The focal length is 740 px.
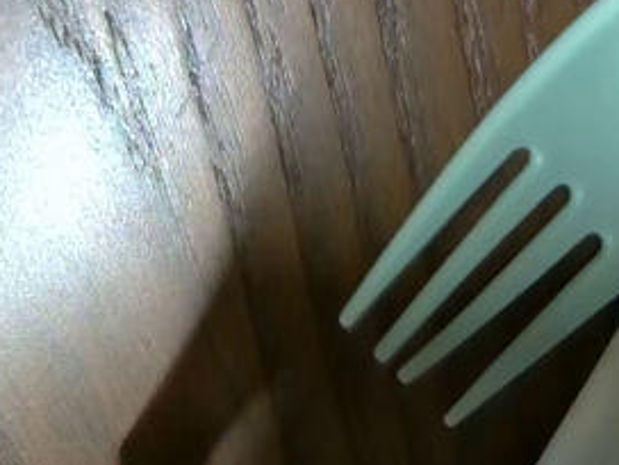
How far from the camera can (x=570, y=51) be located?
0.07m

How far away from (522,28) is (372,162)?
20 mm

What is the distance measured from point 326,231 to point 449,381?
24 millimetres

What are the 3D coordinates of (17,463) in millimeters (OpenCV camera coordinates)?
(-39, 31, 102)

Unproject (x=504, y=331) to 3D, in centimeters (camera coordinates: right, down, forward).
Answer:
(2.3, 1.1, 8.3)

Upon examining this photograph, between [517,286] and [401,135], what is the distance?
0.83 inches

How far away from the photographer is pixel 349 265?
0.08 meters

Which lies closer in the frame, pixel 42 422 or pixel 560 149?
pixel 560 149

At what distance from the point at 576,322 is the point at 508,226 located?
0.01m

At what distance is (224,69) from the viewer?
7.8cm

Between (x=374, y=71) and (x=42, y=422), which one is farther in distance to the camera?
(x=42, y=422)

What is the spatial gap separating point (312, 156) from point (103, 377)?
40 millimetres

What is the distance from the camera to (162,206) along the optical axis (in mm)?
85

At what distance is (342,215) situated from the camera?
0.268 feet

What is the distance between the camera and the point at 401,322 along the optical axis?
8.5cm

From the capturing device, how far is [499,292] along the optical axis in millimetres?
81

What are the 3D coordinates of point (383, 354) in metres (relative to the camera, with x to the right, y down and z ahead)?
(0.009, 0.015, 0.087)

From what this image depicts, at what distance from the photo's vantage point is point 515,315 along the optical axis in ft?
0.27

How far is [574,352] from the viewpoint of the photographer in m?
0.08

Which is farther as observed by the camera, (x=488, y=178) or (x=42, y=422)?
(x=42, y=422)

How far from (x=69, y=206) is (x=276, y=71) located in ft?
0.10
